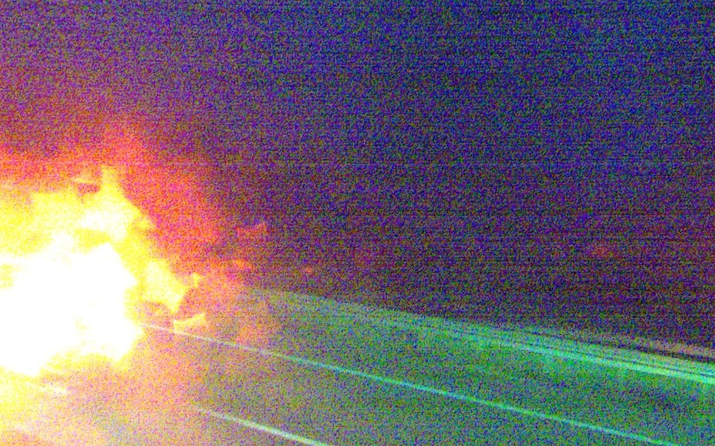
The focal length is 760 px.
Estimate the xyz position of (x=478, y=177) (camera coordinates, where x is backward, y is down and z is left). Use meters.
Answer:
(-42.13, -2.43, -6.81)

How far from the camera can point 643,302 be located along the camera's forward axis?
23.9 m

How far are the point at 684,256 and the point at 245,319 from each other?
14842 mm

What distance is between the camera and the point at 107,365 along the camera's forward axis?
13.7 ft

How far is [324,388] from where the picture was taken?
30.0 ft

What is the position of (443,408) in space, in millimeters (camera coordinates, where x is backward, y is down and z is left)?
(-8751, 2106, -1017)

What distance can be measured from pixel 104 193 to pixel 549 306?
52.1ft

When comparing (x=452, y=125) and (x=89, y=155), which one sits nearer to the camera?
(x=89, y=155)

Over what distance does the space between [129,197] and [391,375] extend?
720 cm

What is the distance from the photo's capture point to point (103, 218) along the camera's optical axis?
4.40 meters

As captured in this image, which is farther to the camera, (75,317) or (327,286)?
(327,286)

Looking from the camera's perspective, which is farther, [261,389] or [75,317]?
[261,389]

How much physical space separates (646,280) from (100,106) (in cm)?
2207

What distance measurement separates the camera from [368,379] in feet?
34.4

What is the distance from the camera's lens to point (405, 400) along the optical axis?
29.6 feet

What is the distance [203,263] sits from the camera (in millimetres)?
25122

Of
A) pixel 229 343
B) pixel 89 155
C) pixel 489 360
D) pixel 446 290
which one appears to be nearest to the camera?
pixel 89 155

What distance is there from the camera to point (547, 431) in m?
8.38

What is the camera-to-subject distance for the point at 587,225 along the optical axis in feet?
90.4

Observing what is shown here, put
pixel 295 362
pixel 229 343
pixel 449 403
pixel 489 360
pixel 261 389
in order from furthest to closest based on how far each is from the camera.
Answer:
pixel 489 360
pixel 229 343
pixel 295 362
pixel 449 403
pixel 261 389

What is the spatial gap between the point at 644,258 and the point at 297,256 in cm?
1275

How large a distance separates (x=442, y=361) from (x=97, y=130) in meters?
10.5

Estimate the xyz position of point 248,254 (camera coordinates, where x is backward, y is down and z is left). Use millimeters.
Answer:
(-27725, 1123, 3869)
